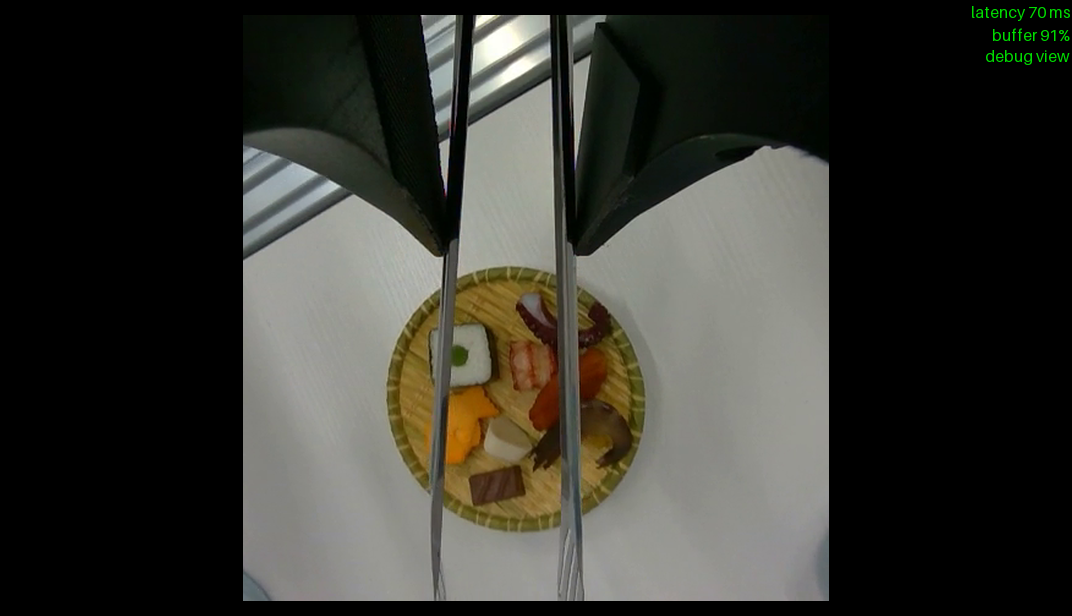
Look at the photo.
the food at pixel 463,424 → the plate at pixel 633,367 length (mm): 120
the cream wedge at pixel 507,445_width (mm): 33
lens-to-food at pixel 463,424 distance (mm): 326
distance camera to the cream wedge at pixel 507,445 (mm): 309
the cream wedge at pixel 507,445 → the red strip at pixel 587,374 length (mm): 69
